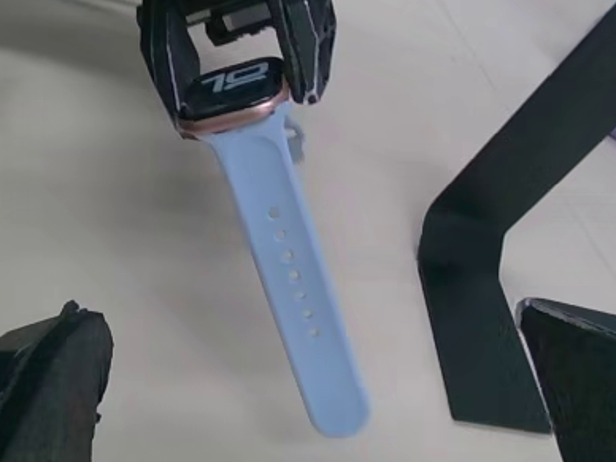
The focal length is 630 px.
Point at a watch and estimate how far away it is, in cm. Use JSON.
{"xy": [235, 108], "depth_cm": 18.5}
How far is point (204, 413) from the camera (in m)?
0.225
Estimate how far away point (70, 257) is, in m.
0.245
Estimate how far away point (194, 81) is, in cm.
21.0
